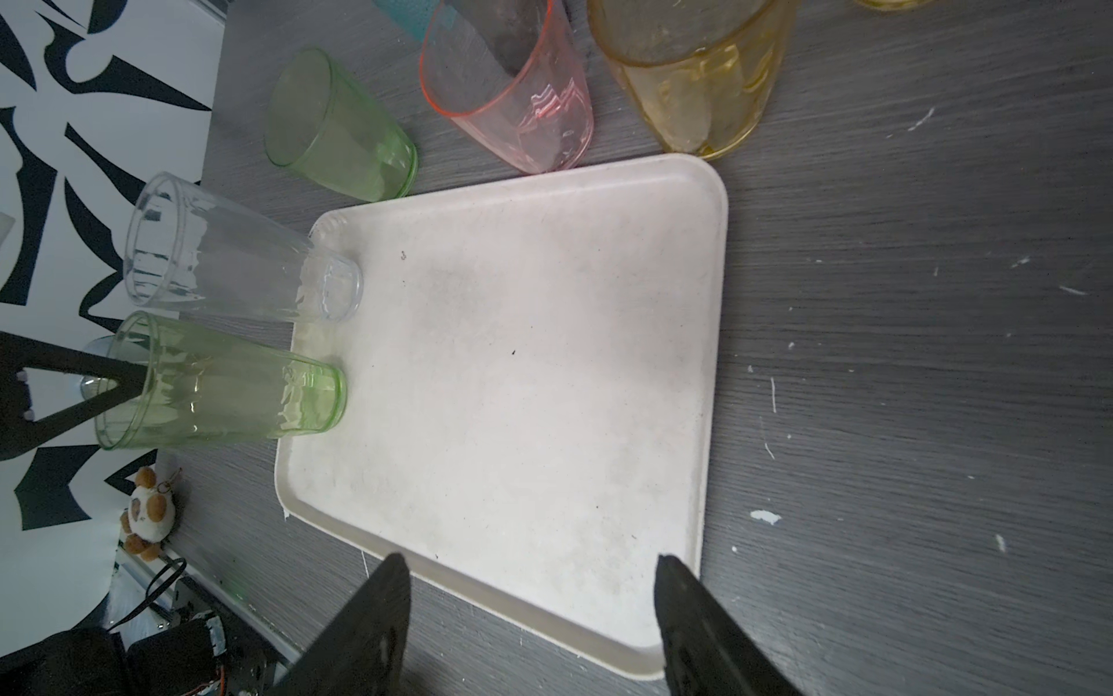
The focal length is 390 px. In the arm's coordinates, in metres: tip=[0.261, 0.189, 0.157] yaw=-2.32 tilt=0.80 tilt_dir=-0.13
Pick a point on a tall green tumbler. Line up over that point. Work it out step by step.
Tall green tumbler: at (334, 136)
Spot straight below the gripper: (673, 488)
Gap right in the image ≈ -0.199 m
Gap up in the image ≈ 0.212 m
Image right, in the arm's axes = (cos(yaw), sin(yaw)) = (cos(-2.32), sin(-2.32)) = (-0.681, -0.732)
Image up, in the arm's axes = (-sin(yaw), cos(yaw)) = (0.732, -0.681)
Move = gap right × image right + gap up × image up = -0.199 × (-0.681, -0.732) + 0.212 × (0.732, -0.681) = (0.291, 0.001) m
Goal = tip + move = (0.261, 0.189) + (0.291, 0.001) = (0.552, 0.190) m
Length of the move = √(0.291² + 0.001²) = 0.291 m
Lined up already (within 0.02 m)? 0.291 ≥ 0.02, so no
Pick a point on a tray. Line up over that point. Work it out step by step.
Tray: at (512, 457)
Spot straight below the gripper: (673, 488)
Gap right in the image ≈ -0.104 m
Gap up in the image ≈ 0.009 m
Image right, in the arm's axes = (cos(yaw), sin(yaw)) = (cos(-2.32), sin(-2.32)) = (-0.681, -0.732)
Image up, in the arm's axes = (-sin(yaw), cos(yaw)) = (0.732, -0.681)
Move = gap right × image right + gap up × image up = -0.104 × (-0.681, -0.732) + 0.009 × (0.732, -0.681) = (0.077, 0.070) m
Goal = tip + move = (0.261, 0.189) + (0.077, 0.070) = (0.338, 0.259) m
Length of the move = √(0.077² + 0.070²) = 0.104 m
Lined up already (within 0.02 m)? 0.104 ≥ 0.02, so no
